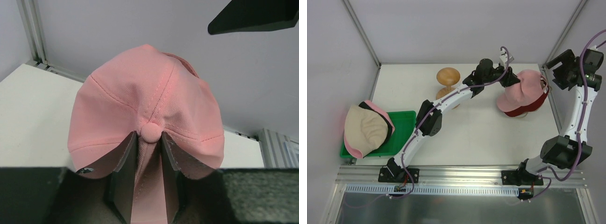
Prompt: Compute the depth of the pink cap at (140, 84) in camera coordinates.
Response: About 5.9 inches

Prompt: Sideways adjustment for the pink cap at (140, 84)?
Response: Left by 0.3 inches

